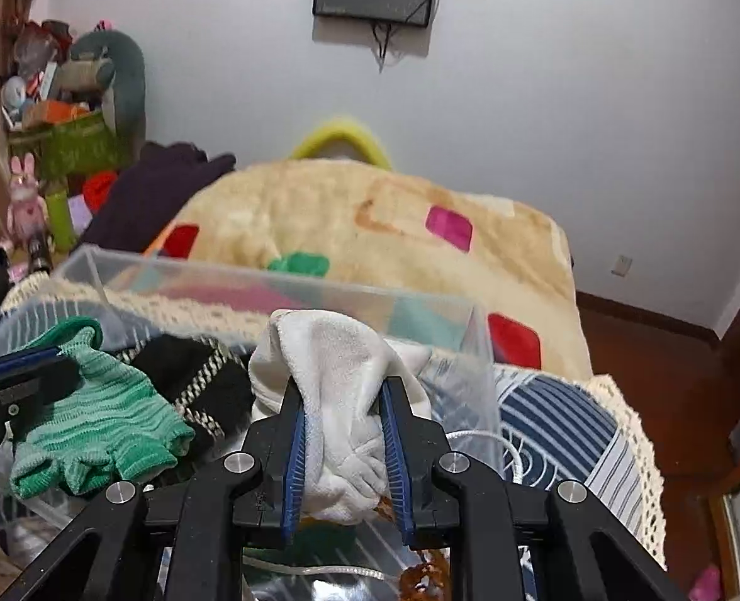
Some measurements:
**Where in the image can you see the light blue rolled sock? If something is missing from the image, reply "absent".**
absent

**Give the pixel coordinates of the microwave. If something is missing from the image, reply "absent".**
absent

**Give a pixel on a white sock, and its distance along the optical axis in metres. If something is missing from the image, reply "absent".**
(333, 376), 0.10 m

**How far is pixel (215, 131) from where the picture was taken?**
1.41 m.

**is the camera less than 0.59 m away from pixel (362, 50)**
No.

